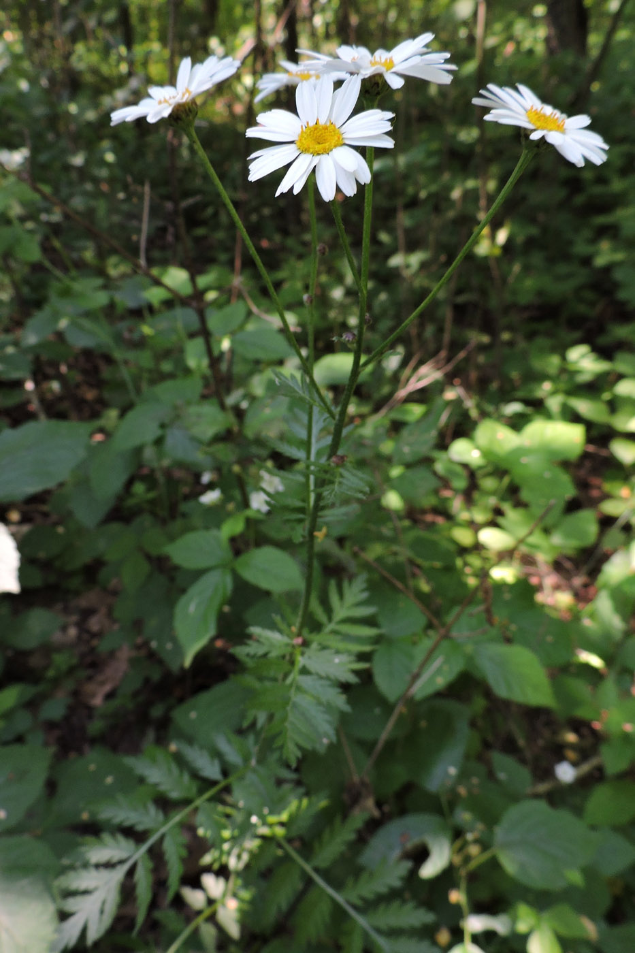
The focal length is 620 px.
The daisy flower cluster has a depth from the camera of 15.6 cm.
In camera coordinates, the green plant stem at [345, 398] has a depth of 16.8 cm.
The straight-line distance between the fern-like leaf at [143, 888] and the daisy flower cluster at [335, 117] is 27.2 cm.
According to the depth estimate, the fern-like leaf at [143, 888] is 24.1 cm from the camera.
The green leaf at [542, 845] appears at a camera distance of 28.8 cm.
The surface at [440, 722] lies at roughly 34.4 cm from the camera.
